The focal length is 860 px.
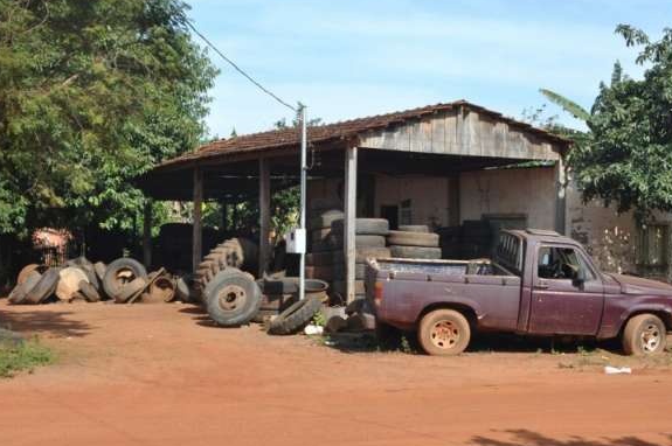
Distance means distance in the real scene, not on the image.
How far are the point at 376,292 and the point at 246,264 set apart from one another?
8.20m

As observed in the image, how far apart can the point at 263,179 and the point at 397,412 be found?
12.1m

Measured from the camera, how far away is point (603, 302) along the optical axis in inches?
500

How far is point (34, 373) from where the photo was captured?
10.8 meters

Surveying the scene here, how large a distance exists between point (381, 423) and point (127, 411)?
2563 mm

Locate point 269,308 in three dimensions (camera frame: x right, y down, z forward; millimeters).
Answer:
(-1316, 1699, 17022)

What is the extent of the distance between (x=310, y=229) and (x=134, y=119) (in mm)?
6502

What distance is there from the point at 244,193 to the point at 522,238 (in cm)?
1709

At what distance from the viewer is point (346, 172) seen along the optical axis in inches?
659

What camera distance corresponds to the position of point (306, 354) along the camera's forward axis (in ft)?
42.6

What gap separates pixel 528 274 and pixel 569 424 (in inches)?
184

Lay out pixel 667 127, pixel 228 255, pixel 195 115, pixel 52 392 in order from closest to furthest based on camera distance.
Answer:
pixel 52 392
pixel 667 127
pixel 228 255
pixel 195 115

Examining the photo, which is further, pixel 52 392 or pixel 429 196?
pixel 429 196

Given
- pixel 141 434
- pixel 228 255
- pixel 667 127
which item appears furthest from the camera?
pixel 228 255

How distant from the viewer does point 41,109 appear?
1225 centimetres

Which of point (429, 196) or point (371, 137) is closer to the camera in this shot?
point (371, 137)

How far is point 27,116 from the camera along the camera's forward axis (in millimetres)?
12187

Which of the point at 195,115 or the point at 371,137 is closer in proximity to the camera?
the point at 371,137

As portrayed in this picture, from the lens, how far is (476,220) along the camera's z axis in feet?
69.8

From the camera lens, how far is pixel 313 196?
27243 millimetres

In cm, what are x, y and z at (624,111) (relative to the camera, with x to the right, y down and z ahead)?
(544, -210, 1616)

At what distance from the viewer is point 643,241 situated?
738 inches

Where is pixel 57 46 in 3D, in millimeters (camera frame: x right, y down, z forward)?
(-4329, -2756, 13497)
